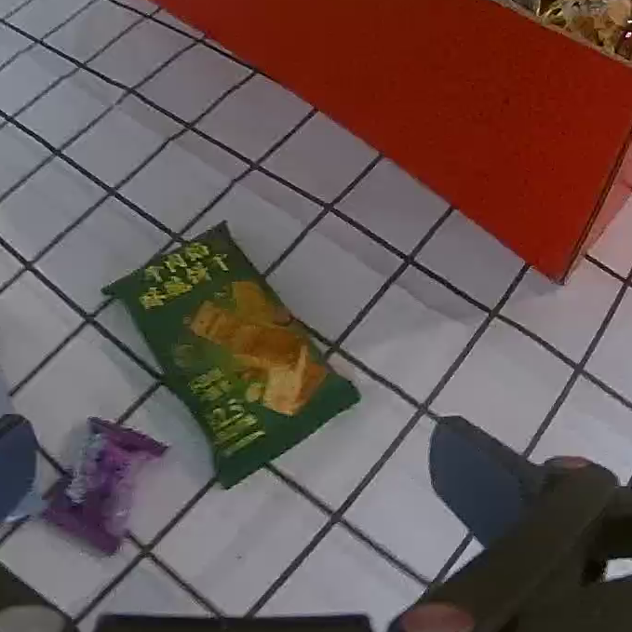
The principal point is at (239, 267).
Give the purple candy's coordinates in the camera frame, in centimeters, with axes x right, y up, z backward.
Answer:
-4.5, -7.4, -20.7
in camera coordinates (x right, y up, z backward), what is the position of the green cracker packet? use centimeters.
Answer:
-0.1, -2.9, -22.7
